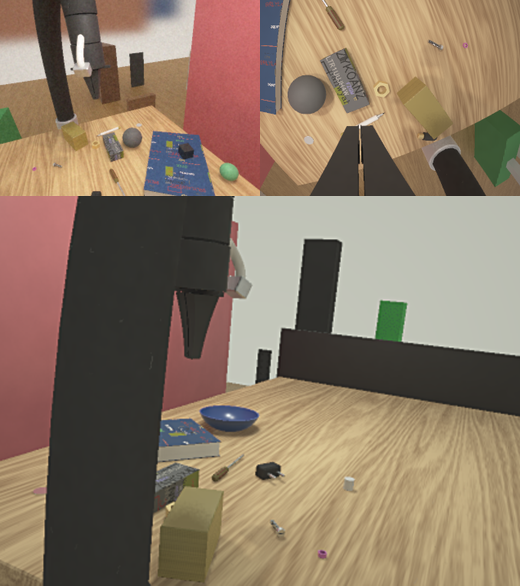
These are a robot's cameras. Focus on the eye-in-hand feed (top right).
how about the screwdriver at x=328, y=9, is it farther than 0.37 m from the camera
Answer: Nope
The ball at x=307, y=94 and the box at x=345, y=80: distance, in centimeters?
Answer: 6.6 cm
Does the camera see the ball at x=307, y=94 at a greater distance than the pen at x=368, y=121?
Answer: Nope
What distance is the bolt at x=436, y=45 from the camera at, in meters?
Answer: 0.277 m
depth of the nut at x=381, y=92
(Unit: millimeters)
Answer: 297 mm
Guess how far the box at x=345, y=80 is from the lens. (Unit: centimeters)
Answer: 25.1 cm
